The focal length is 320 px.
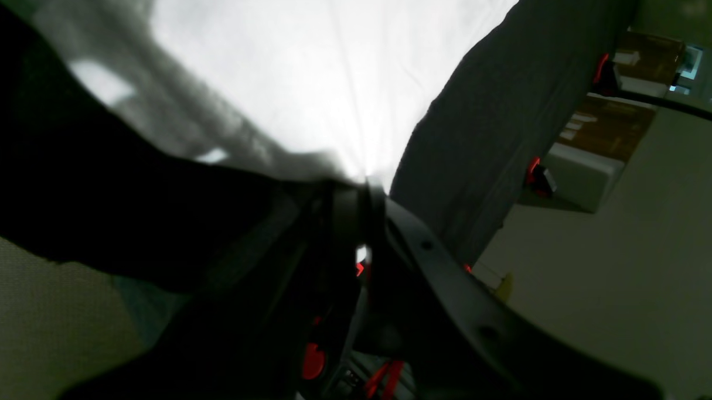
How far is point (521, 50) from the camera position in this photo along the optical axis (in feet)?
1.015

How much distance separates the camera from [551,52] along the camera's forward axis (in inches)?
14.79

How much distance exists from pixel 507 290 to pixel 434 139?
160.9 cm

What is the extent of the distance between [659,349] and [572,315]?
31.8cm

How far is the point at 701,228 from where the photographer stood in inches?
57.94

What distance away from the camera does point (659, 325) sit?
1.360 m

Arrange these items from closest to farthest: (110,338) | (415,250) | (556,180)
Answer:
(415,250)
(110,338)
(556,180)

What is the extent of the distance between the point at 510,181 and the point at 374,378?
38.5cm

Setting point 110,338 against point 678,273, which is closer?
point 110,338

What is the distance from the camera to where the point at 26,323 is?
0.711 meters

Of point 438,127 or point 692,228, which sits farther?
point 692,228

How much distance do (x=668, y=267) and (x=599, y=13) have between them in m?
1.582

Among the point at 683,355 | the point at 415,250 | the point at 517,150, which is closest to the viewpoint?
the point at 415,250

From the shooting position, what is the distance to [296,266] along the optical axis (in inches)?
2.93

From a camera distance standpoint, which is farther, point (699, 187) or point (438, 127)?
point (699, 187)

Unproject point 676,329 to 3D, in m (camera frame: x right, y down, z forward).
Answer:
(1.351, 0.546, 1.332)

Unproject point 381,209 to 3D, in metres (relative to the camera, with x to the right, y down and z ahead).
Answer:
(0.007, 0.003, 0.093)

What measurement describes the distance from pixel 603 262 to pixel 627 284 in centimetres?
12.9

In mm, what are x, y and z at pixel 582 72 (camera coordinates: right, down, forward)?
(370, -208, 518)

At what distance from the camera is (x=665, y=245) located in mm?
1495

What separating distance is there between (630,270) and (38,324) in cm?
217.3

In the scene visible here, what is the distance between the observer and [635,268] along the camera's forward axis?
150.1cm

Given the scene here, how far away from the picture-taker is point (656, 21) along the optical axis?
62.4 centimetres
